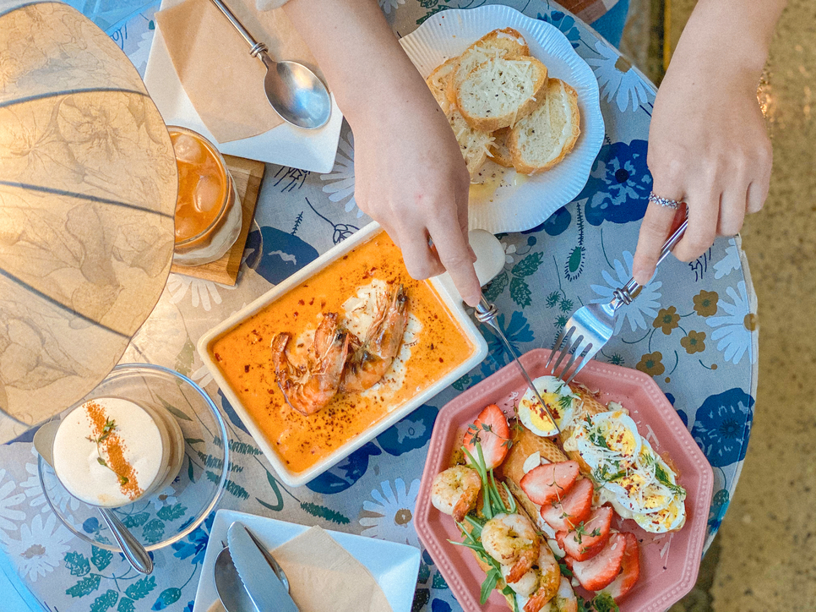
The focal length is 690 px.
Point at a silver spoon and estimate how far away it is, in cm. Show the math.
Location: (108, 514)
Endpoints: (37, 429), (150, 571)
Span in the image = sqrt((150 - 37)**2 + (571 - 429)**2) = 181 px
Actual span ~ 13.1 cm
Depth = focal length * actual span / span in the image = 690 * 13.1 / 181 = 49.9 cm
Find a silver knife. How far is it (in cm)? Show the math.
Location: (489, 319)
Endpoints: (481, 301), (560, 431)
Span in the image = sqrt((560 - 481)**2 + (431 - 301)**2) = 152 px
Actual span ~ 11.0 cm
Depth = focal length * actual span / span in the image = 690 * 11.0 / 152 = 49.9 cm
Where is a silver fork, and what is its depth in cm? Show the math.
Location: (596, 323)
Endpoints: (552, 374), (688, 221)
Span in the image = sqrt((688 - 552)**2 + (374 - 221)**2) = 205 px
Actual span ~ 14.7 cm
Depth = focal length * actual span / span in the image = 690 * 14.7 / 205 = 49.5 cm
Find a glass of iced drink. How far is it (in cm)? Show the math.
Location: (203, 200)
Endpoints: (196, 133), (209, 261)
Span in the image = sqrt((209 - 196)**2 + (261 - 133)**2) = 129 px
Actual span ~ 9.3 cm
Depth = focal length * actual span / span in the image = 690 * 9.3 / 129 = 49.7 cm
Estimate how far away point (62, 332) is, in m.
0.251
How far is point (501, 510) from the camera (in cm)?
51.0
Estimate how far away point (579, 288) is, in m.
0.533
